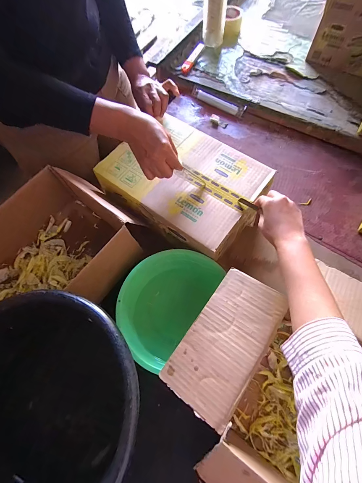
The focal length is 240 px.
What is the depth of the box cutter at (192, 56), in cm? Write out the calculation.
Opposite edges: (203, 43), (181, 73)
Actual size across the line of sight: about 13.0 cm
Size in the image = sqrt((203 - 181)^2 + (73 - 43)^2) = 37 px
Depth = focal length * actual size / size in the image = 240 * 13.0 / 37 = 84.3 cm
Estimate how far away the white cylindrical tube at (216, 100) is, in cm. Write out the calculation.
Opposite edges: (193, 93), (243, 112)
Actual size across the line of sight: about 17.6 cm
Size in the image = sqrt((243 - 193)^2 + (112 - 93)^2) = 53 px
Depth = focal length * actual size / size in the image = 240 * 17.6 / 53 = 79.7 cm
